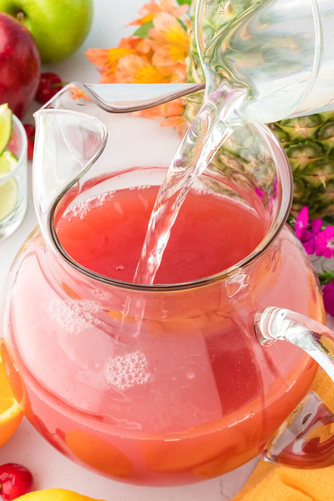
Operator: How far is it from the spot at pixel 100,304 over to the pitcher spout at 63,160, in centimeters? Reply in plain English.
Robot: It comes to 8.0 centimetres.
Operator: How far do you reckon the glass rim at 223,273 is from the spot at pixel 32,285, in centimeters? Reply in plain English.
Robot: About 11.4 centimetres.
Operator: Is the glass rim at 223,273 at less than 20 centimetres from the camera?
Robot: No.
Operator: Depth estimate for the pitcher spout at 63,160, please. (Unit: centimeters) Reply in plain English.
Robot: Roughly 50.5 centimetres.
Operator: How far is the spot at pixel 213,117 from me, looking through this camera, in centimeters? Reply in plain English.
Robot: Roughly 48.9 centimetres from the viewpoint.
Operator: What's the z-distance of the spot at pixel 177,297 from the camera, in centimeters? Reply in plain English.
Robot: It's roughly 45.9 centimetres from the lens.
